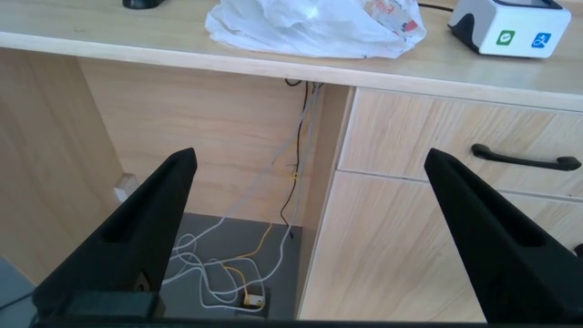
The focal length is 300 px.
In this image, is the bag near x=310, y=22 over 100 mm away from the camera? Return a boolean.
True
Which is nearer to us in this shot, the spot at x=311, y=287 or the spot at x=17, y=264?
spot at x=311, y=287
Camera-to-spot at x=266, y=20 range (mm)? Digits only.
301
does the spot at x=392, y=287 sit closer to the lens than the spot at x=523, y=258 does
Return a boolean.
False
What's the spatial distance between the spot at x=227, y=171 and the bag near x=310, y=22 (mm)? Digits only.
882
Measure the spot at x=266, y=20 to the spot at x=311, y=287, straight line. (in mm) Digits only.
536
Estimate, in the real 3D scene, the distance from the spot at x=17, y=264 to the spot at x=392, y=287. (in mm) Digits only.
938
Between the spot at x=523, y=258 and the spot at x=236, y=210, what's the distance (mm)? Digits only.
1233
